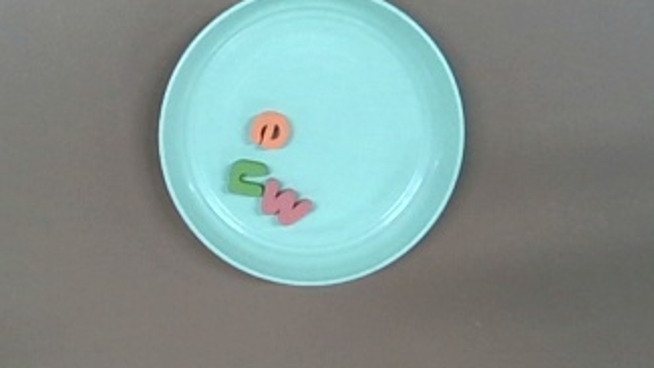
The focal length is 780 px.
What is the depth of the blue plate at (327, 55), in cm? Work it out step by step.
Real size ~ 19.8 cm
Edges: (159, 134), (463, 134)
Size in pixels = 463 - 159 = 304 px
Depth = focal length * real size / size in pixels = 780 * 19.8 / 304 = 50.8 cm
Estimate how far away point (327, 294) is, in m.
0.56
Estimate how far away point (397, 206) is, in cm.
53.4
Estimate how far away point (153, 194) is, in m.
0.54
